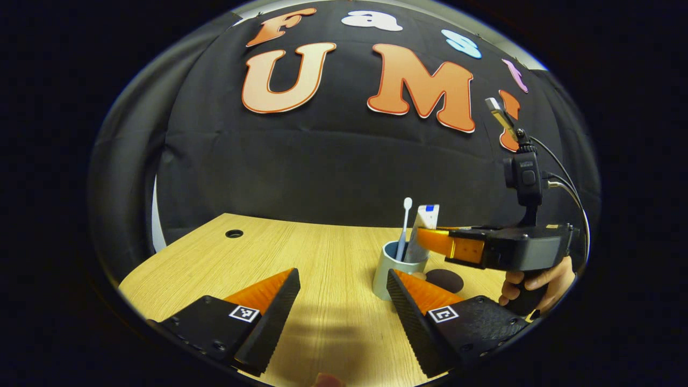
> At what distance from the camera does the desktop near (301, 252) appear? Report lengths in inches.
around 14.7 inches
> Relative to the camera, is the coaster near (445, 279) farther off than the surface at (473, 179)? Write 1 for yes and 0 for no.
0
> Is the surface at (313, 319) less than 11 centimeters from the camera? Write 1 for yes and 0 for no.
0
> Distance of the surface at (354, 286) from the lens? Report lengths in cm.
around 27.7 centimeters
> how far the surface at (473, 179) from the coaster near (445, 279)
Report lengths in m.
around 0.464 meters
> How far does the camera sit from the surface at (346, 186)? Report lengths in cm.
around 53.3 centimeters
